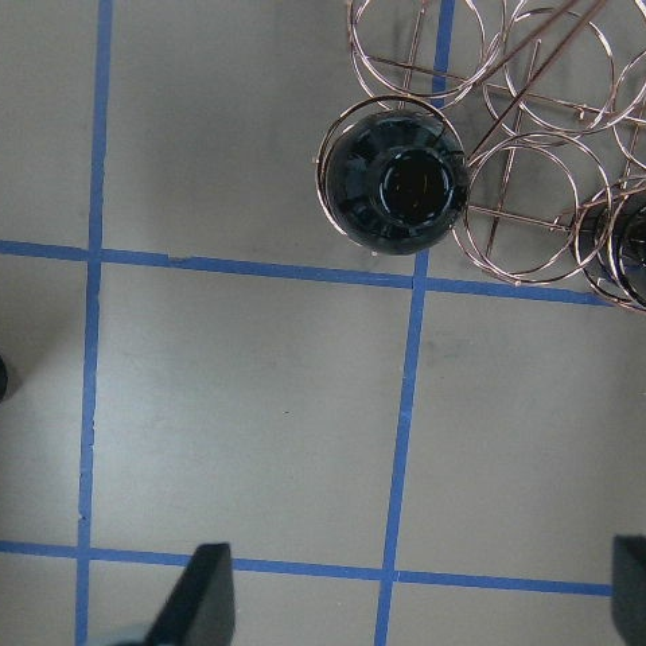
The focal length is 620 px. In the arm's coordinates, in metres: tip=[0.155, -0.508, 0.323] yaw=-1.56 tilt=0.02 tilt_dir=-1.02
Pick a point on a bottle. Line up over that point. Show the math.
Bottle: at (397, 171)
Going straight down, the gripper lands at: (381, 365)
Error right in the picture: about -0.001 m
Error up in the picture: about 0.106 m
Picture right, in the arm's axes = (cos(yaw), sin(yaw)) = (cos(-1.56), sin(-1.56)) = (0.011, -1.000)
Picture up, in the arm's axes = (-sin(yaw), cos(yaw)) = (1.000, 0.011)
Move = error right * picture right + error up * picture up = -0.001 * (0.011, -1.000) + 0.106 * (1.000, 0.011) = (0.106, 0.002) m
Target = tip + move = (0.155, -0.508) + (0.106, 0.002) = (0.261, -0.506) m
Distance to move = sqrt(0.106^2 + 0.002^2) = 0.106 m
Already lined up (within 0.02 m)? 0.106 >= 0.02, so no
